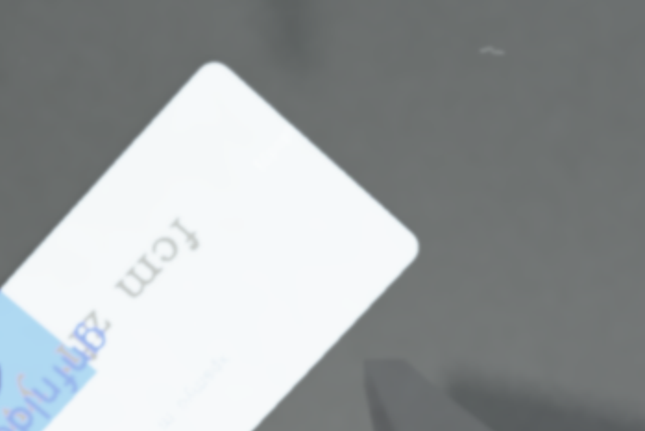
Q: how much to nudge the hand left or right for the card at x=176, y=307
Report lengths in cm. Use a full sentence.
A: To line the gripper up with the card at x=176, y=307, it needs to move 0.4 cm to the left.
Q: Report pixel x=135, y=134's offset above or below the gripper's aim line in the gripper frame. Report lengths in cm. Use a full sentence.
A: On the wrist cam picture, pixel x=135, y=134 is away from where the fingers aim, vertically, by 2.7 cm up.
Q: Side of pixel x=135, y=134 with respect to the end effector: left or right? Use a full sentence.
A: Relative to the gripper, pixel x=135, y=134 is on the left.
